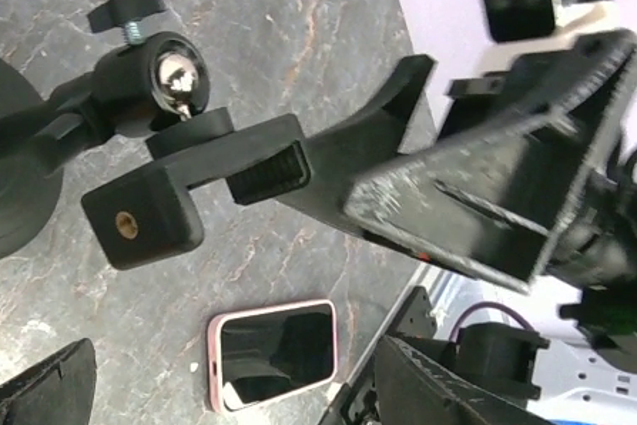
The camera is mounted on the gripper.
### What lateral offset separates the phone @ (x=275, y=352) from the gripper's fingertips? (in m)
0.030 m to the right, more or less.

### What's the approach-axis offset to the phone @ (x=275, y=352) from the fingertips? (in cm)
16.0 cm forward.

